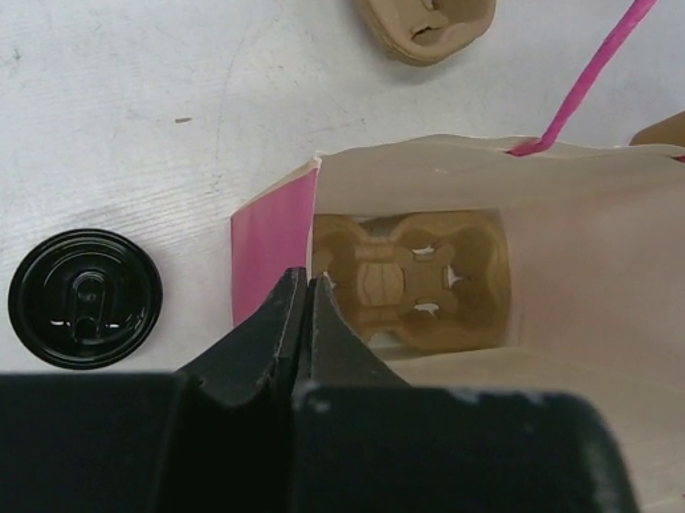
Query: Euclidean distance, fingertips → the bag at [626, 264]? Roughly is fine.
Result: around 26 centimetres
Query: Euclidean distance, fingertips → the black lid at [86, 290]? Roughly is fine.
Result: around 25 centimetres
